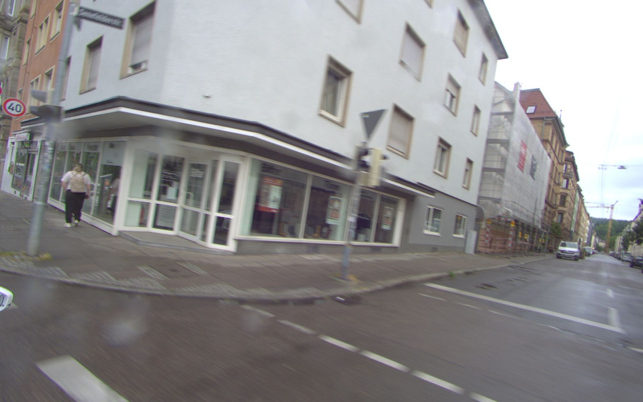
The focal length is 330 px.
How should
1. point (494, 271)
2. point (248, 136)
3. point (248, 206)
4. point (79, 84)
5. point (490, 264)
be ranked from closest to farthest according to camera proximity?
point (248, 136) → point (248, 206) → point (79, 84) → point (494, 271) → point (490, 264)

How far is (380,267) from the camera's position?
976 cm

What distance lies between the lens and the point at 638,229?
5047 cm

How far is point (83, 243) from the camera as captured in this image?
23.4 feet

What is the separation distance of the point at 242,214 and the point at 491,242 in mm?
23622

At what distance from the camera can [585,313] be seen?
773 centimetres

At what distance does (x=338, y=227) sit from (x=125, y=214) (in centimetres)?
618

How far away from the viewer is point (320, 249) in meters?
10.3

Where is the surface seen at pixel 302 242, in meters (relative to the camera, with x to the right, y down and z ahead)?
(-0.58, 0.91, 9.59)

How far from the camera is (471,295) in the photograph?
27.2 ft

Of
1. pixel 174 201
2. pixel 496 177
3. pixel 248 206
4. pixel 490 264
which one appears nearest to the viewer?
pixel 248 206

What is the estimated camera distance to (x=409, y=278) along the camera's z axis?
8.76 metres

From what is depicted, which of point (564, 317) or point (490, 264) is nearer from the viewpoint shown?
point (564, 317)

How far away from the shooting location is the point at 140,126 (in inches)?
310

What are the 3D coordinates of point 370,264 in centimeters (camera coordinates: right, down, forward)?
(143, 158, 995)

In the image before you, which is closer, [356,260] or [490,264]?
[356,260]

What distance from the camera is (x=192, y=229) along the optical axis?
9822 mm

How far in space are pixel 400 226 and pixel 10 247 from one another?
39.1ft

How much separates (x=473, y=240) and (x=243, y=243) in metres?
17.0

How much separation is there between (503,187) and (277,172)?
2409 cm

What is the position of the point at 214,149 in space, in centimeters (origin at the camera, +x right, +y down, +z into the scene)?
(-249, -133, 759)

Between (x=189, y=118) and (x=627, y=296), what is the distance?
15.3 metres

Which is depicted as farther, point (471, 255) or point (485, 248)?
point (485, 248)
